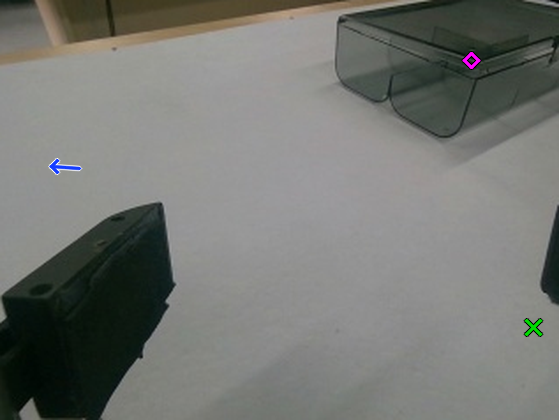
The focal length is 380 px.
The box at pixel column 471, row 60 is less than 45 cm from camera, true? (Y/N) Y.
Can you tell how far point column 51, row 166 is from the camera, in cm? The estimated depth of point column 51, row 166 from the camera is 22.6 cm.
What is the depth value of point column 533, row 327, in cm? By my estimate, point column 533, row 327 is 13.8 cm from the camera.
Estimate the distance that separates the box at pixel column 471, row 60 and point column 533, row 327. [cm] Point column 533, row 327 lies at a distance from the box at pixel column 471, row 60 of about 14.7 cm.
